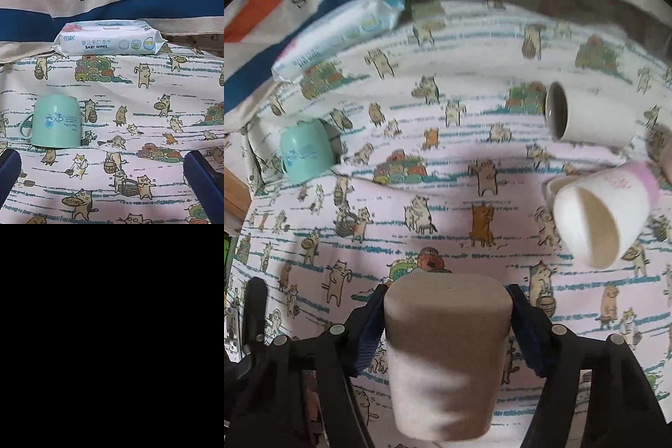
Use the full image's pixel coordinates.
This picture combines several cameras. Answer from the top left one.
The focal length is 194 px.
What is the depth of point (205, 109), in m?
0.407
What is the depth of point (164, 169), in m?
0.258
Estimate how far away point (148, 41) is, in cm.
35.5
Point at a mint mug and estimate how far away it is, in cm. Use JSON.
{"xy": [56, 121], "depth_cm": 30.9}
